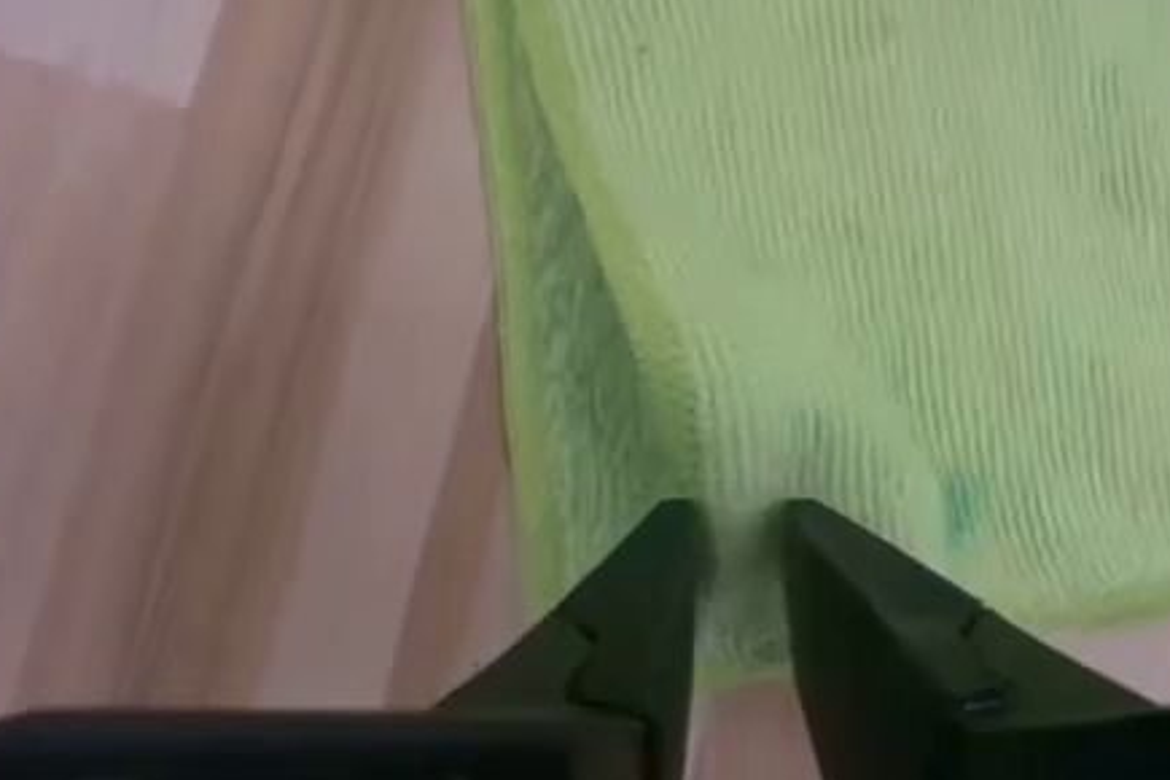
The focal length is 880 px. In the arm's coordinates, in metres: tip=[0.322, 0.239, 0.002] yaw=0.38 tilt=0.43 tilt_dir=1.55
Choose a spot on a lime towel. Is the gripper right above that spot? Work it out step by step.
Lime towel: at (1001, 178)
Where the gripper would land: (723, 522)
Offset right in the picture ≈ 0.046 m
Offset up in the picture ≈ 0.050 m
Picture right, in the arm's axes = (cos(yaw), sin(yaw)) = (cos(0.38), sin(0.38)) = (0.929, 0.371)
Picture up, in the arm's axes = (-sin(yaw), cos(yaw)) = (-0.371, 0.929)
Move = offset right · picture right + offset up · picture up = 0.046 · (0.929, 0.371) + 0.050 · (-0.371, 0.929) = (0.024, 0.064) m
Target = tip + move = (0.322, 0.239) + (0.024, 0.064) = (0.346, 0.303) m
Distance to move = √(0.024² + 0.064²) = 0.068 m
Lined up (within 0.02 m)? 0.068 ≥ 0.02, so no
